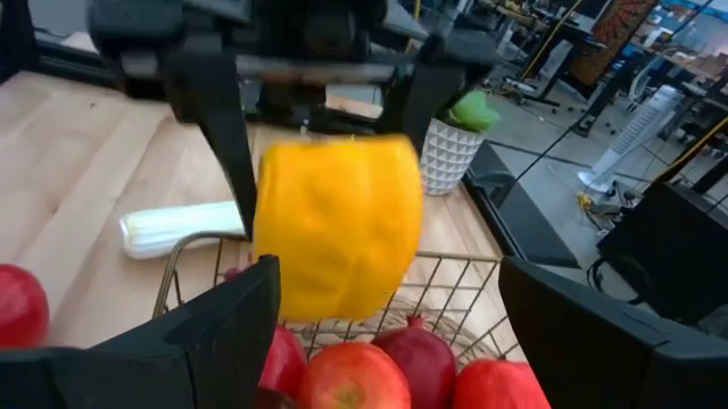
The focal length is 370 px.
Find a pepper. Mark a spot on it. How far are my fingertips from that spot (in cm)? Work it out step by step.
Where the fingertips would meet: at (397, 270), depth ~ 10.9 cm
Pepper: at (336, 222), depth ~ 13.0 cm
Ahead = object depth - fingertip depth = 13.0 - 10.9 = 2.1 cm
Right of the fingertips ~ -1.9 cm
Down from the fingertips ~ -1.3 cm
Total distance = sqrt(ahead**2 + right**2 + down**2) = sqrt(2.1**2 + (-1.9)**2 + (-1.3)**2) = 3.1 cm
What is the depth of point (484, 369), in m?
0.255
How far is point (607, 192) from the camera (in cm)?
313.9
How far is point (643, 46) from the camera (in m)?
4.352
